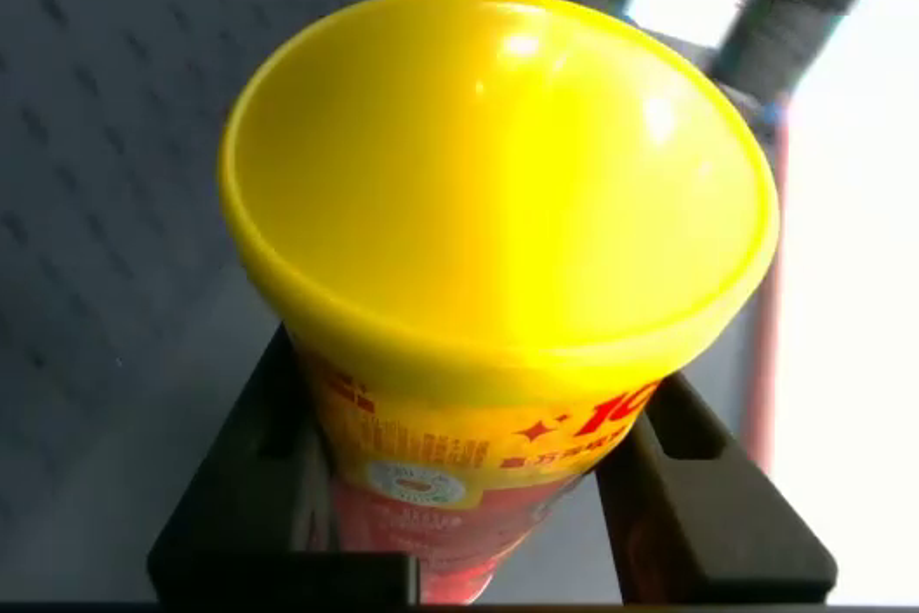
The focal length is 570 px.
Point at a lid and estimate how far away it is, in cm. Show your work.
Pixel: (501, 195)
Edge pixels: (223, 171), (768, 171)
Size in the image = 768 − 223 = 545 px
Physical size ≈ 6.4 cm
Distance from the camera = focal length × physical size ÷ size in the image = 570 × 6.4 ÷ 545 = 6.7 cm
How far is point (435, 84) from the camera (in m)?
0.067
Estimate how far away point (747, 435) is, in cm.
28.1
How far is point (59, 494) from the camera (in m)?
0.258
